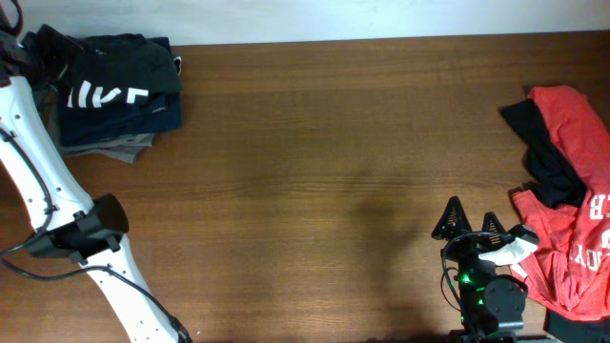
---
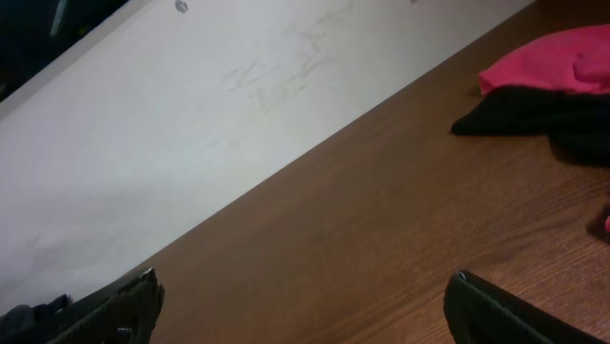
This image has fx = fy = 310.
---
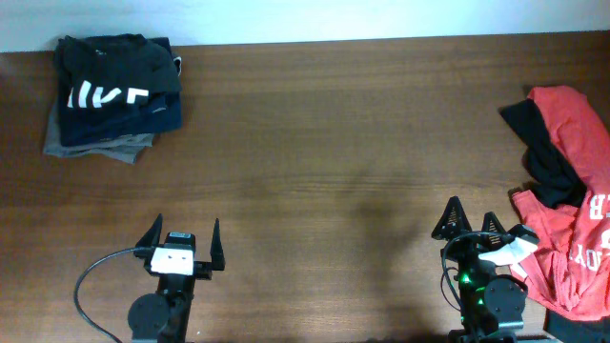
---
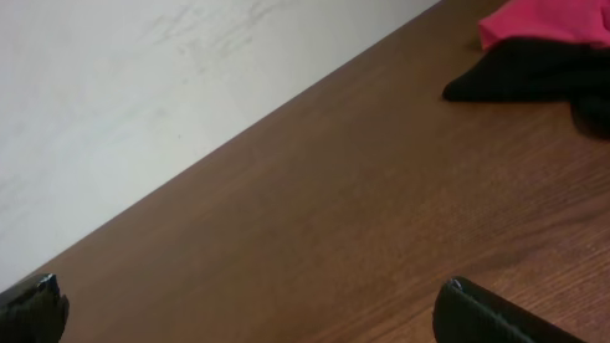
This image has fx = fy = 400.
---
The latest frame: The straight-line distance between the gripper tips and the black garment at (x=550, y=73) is 14 inches.
